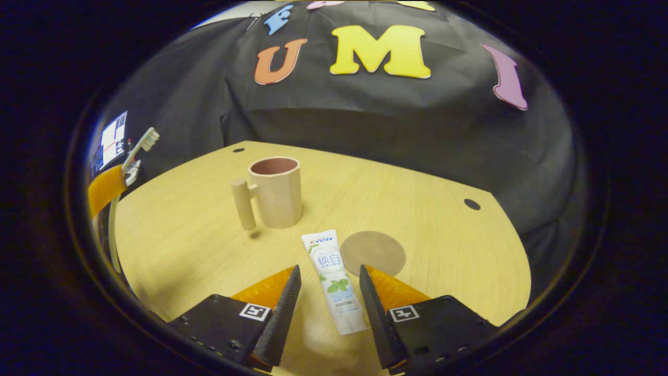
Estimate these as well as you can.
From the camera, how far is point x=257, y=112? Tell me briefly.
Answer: 65.7 cm from the camera.
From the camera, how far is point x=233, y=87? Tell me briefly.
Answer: 65.8 cm.
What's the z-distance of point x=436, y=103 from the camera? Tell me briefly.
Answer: About 36.5 cm.
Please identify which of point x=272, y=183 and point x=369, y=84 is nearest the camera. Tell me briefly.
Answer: Point x=272, y=183, it seems.
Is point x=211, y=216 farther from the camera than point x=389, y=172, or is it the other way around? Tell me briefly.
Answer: That would be point x=389, y=172.
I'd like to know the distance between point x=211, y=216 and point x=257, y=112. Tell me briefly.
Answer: 66.4 cm
